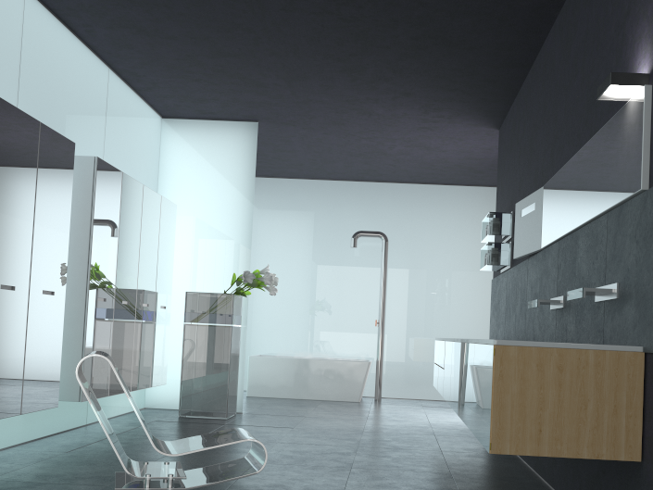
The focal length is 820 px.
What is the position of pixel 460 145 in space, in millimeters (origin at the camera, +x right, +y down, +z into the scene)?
(1885, -1386, 11538)

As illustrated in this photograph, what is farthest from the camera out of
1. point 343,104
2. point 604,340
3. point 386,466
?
point 343,104

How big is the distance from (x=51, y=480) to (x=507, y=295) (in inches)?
203

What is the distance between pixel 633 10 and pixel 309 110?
5.98m

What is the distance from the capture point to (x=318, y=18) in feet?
23.8

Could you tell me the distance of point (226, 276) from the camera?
1066 cm

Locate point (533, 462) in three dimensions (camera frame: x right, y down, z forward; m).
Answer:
(1.75, 1.85, 6.80)

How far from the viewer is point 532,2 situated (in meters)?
6.61

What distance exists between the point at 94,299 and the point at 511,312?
4124 mm

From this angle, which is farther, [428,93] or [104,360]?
[428,93]

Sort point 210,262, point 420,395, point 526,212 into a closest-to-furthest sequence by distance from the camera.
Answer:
point 526,212
point 210,262
point 420,395

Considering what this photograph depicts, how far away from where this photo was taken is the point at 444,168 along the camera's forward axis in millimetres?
13083

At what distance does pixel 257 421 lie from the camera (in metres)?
9.57

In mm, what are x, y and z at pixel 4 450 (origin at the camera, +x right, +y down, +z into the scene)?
(-2613, 1671, 6709)

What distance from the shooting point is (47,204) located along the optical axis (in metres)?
6.57

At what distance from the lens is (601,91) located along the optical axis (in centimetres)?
434

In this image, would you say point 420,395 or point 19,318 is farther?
point 420,395

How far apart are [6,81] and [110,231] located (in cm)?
179

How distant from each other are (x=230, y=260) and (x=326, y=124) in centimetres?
217

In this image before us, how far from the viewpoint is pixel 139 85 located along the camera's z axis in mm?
9596

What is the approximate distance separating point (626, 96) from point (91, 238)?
4932 mm

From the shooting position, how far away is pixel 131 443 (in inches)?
293

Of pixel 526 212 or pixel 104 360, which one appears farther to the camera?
pixel 104 360
